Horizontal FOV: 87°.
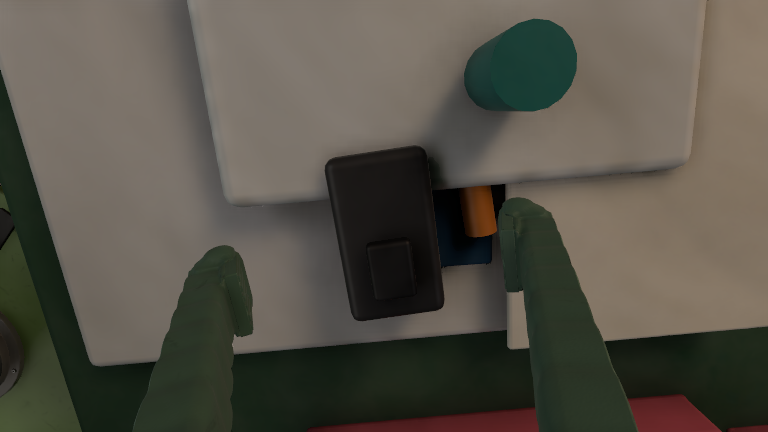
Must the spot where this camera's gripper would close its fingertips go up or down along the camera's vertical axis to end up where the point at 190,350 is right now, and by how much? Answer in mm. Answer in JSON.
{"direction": "down", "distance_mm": 21}

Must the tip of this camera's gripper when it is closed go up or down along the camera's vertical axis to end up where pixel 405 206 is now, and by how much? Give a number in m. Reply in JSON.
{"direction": "up", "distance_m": 0.029}

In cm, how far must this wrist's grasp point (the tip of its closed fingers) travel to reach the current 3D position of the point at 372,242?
6.3

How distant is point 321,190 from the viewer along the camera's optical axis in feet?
1.00

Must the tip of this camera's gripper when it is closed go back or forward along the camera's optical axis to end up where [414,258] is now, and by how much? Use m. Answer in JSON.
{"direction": "forward", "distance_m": 0.072}

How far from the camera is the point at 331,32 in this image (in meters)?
0.28

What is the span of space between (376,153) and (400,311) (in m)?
0.12

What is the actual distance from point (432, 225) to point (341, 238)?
0.222ft

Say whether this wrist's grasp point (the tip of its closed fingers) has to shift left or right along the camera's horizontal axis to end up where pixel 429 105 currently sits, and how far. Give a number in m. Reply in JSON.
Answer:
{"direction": "right", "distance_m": 0.038}

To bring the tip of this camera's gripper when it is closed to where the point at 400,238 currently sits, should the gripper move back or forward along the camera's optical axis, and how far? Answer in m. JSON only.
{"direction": "forward", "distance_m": 0.062}

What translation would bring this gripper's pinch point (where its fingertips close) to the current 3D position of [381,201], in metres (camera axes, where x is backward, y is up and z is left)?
(-0.061, 0.033, -0.004)

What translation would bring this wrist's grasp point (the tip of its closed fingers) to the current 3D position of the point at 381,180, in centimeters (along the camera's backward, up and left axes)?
(-5.7, 4.7, -0.4)

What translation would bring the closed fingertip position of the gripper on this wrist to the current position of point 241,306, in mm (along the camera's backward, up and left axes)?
(39, -21, 62)

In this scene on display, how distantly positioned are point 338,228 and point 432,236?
2.74 inches

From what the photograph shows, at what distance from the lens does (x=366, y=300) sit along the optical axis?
0.31m

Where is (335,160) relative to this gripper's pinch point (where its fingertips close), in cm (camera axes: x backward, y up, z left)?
(-5.6, 6.1, 2.8)

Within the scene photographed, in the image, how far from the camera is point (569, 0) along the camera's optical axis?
0.907 ft

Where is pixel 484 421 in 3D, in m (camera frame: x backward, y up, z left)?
(-0.415, -0.209, -0.102)

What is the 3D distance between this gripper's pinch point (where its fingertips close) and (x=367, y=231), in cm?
6.7

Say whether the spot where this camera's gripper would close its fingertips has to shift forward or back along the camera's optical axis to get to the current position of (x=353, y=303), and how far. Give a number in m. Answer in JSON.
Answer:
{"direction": "forward", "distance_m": 0.082}
